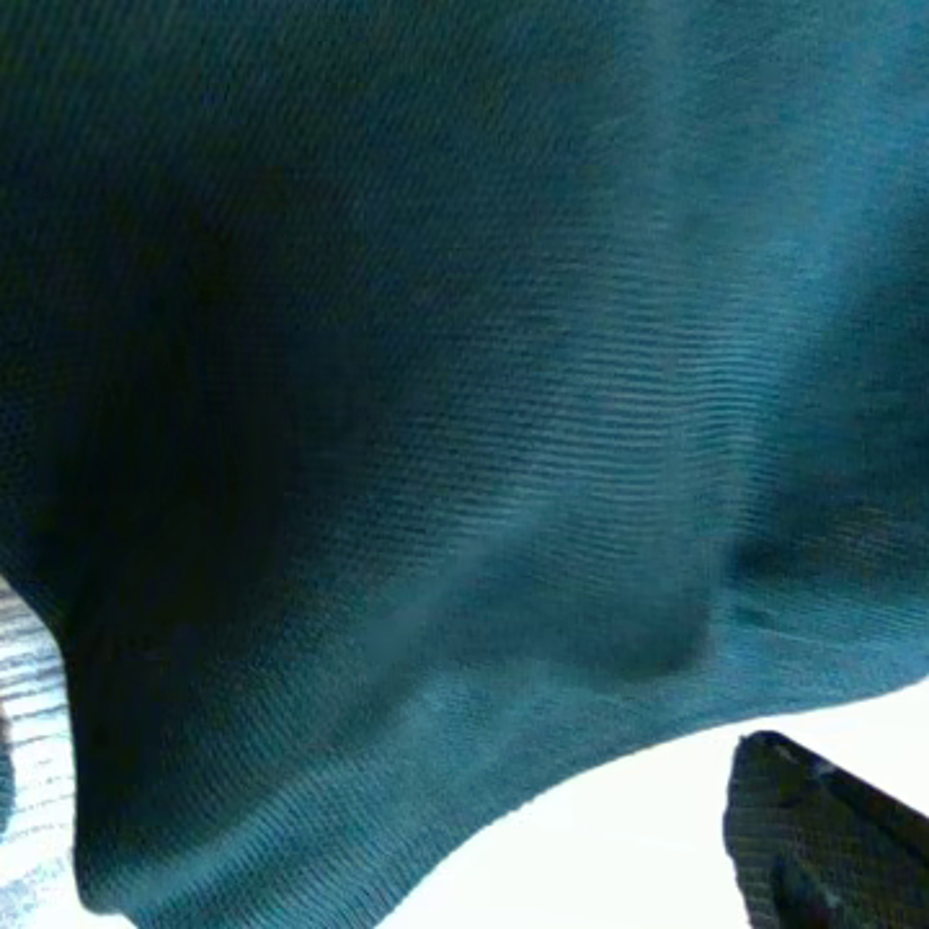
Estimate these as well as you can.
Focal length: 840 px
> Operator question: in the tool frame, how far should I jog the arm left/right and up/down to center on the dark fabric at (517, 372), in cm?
right by 1.6 cm; up by 4.4 cm
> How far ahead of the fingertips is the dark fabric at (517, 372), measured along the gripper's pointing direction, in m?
0.009 m
